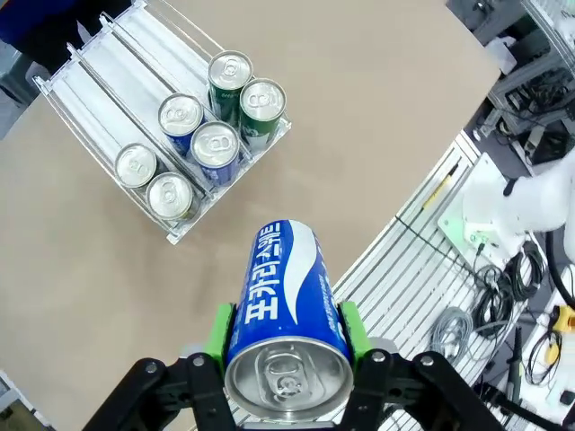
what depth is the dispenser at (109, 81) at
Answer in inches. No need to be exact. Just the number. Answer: 17
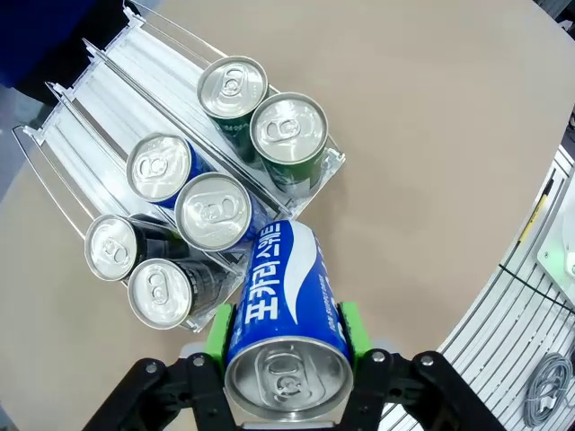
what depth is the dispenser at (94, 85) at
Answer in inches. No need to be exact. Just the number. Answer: 15
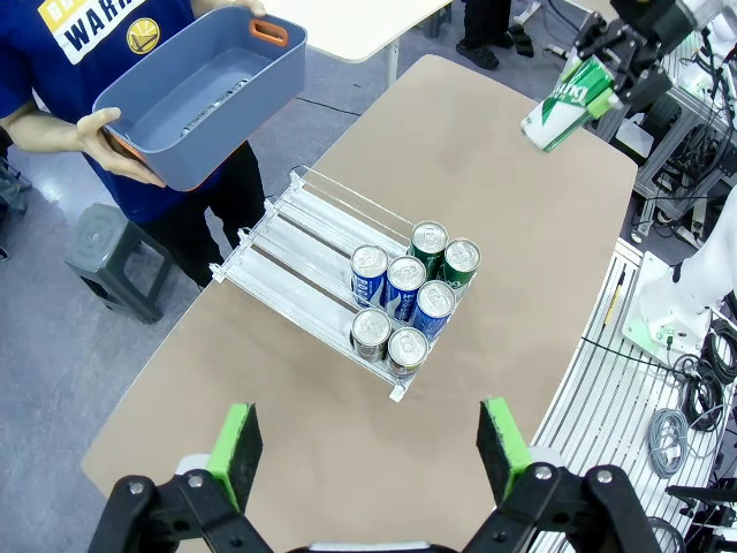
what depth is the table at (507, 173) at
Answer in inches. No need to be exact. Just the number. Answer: 31
